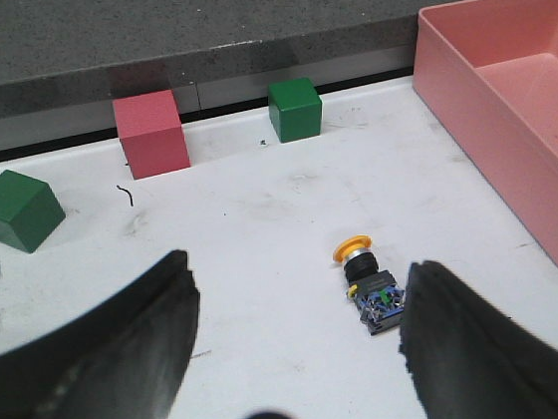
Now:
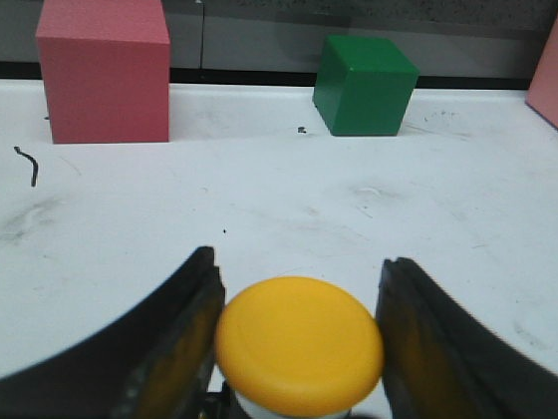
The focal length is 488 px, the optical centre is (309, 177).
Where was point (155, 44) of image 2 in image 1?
[174, 128]
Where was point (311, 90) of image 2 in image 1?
[268, 111]
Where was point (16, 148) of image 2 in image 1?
[117, 186]
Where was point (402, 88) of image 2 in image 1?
[315, 112]
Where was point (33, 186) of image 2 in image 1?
[132, 205]
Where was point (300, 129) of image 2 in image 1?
[262, 142]
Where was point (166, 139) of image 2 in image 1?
[189, 165]
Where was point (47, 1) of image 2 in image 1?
[116, 110]
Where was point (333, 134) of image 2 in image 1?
[281, 142]
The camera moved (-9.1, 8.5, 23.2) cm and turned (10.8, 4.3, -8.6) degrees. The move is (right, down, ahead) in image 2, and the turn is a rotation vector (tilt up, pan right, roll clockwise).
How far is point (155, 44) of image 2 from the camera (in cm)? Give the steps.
Match in image 1: (174, 128)
Lens distortion: small
Without the rotation = (174, 128) rotated by (-10.8, -4.3, 8.6) degrees = (137, 197)
Disparity in y = 197 - 44 = 153 px
Pixels from centre = 197 - 177 = 20 px
Depth = (focal length × move down - pixels from centre × move ahead) / disparity = (488 × 8.5 - 20 × 23.2) / 153 = (4148 - 464) / 153 = 3684 / 153 = 24.1 cm
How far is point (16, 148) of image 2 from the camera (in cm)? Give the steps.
Match in image 1: (117, 186)
Lens distortion: small
Without the rotation = (117, 186) rotated by (-10.8, -4.3, 8.6) degrees = (64, 248)
Disparity in y = 248 - 148 = 100 px
Pixels from centre = 248 - 177 = 71 px
Depth = (focal length × move down - pixels from centre × move ahead) / disparity = (488 × 8.5 - 71 × 23.2) / 100 = (4148 - 1647.2) / 100 = 2500.8 / 100 = 25.0 cm
